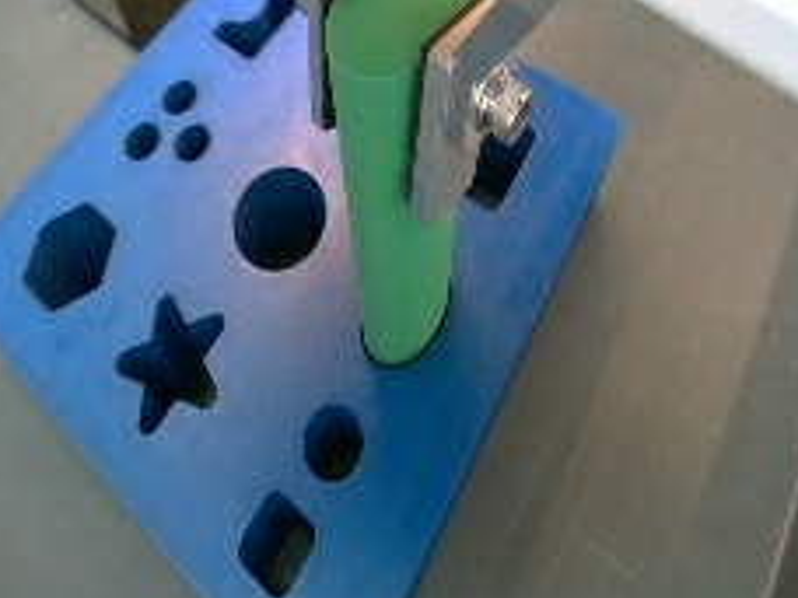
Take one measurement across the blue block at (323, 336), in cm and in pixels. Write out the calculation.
Real size ≈ 23.4 cm
Opposite edges: (28, 183), (487, 421)
Apparent size = √((487 − 28)² + (421 − 183)²) = 517 px
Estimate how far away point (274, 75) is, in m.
0.290
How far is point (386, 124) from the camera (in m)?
0.129
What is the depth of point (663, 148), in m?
0.317
